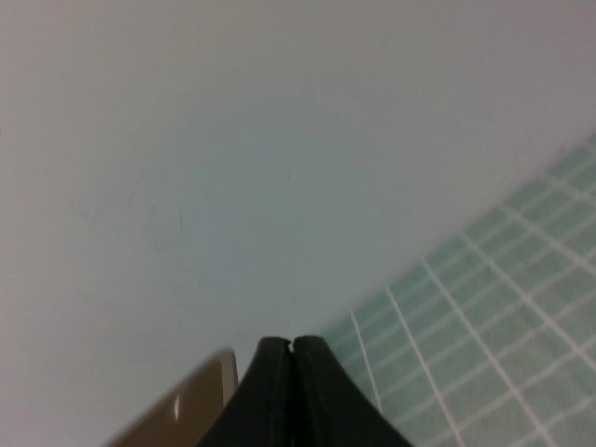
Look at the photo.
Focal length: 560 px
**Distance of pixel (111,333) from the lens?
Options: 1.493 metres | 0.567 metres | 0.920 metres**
0.567 metres

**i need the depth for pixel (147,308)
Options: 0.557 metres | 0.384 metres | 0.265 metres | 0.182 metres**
0.557 metres

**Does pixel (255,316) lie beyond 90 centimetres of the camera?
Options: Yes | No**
No

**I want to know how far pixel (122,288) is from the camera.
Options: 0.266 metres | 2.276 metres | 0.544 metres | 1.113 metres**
0.544 metres

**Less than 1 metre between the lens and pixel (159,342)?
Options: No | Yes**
Yes

